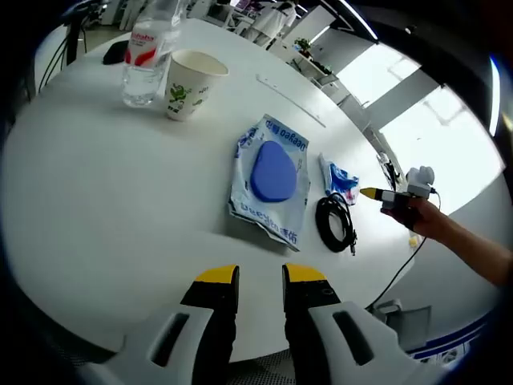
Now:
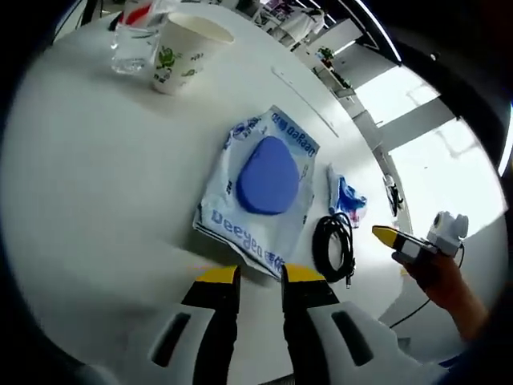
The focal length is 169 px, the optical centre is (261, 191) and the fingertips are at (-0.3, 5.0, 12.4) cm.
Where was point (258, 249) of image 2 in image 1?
[275, 226]
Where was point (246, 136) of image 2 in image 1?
[249, 145]
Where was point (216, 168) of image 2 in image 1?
[234, 172]
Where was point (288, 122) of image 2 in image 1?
[280, 126]
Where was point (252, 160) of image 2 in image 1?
[258, 162]
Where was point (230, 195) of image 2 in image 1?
[248, 191]
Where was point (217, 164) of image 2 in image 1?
[234, 169]
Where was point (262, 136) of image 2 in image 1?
[261, 142]
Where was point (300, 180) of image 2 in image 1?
[297, 171]
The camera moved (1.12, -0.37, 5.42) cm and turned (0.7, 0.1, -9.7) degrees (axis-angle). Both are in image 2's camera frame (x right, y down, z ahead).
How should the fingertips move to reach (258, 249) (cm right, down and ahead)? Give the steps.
In image 1: (275, 226)
Lens distortion: small
Without the rotation = (275, 226) rotated by (-0.7, -0.1, 9.7) degrees = (268, 230)
Parallax in y = 230 − 249 = -19 px
Pixels from centre = 230 − 191 = 39 px
Depth = (focal length × move down − pixels from centre × move ahead) ÷ parallax = (169 × (-0.37) − 39 × 5.42) ÷ (-19) = (-62.53 − 211.38) ÷ (-19) = -273.91 ÷ (-19) = 14.4 cm
Right of the camera ≈ -0.2 cm
Down from the camera ≈ 5.2 cm
Offset = (right, down, depth) − fingertips = (-0.2, 5.2, 14.4) − (-0.3, 5.0, 12.4) = (0.1, 0.2, 2.0) cm
Would closing now pinch that exact spot? no
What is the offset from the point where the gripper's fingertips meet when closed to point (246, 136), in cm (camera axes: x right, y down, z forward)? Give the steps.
In image 1: (249, 145)
Lens distortion: too large to triangulate
Depth by eye ≈ 18.9 cm
Right of the camera ≈ -1.7 cm
Down from the camera ≈ -6.3 cm
Offset = (right, down, depth) − fingertips = (-1.7, -6.3, 18.9) − (-0.3, 5.0, 12.4) = (-1.4, -11.3, 6.5) cm
Would closing now pinch that exact spot? no
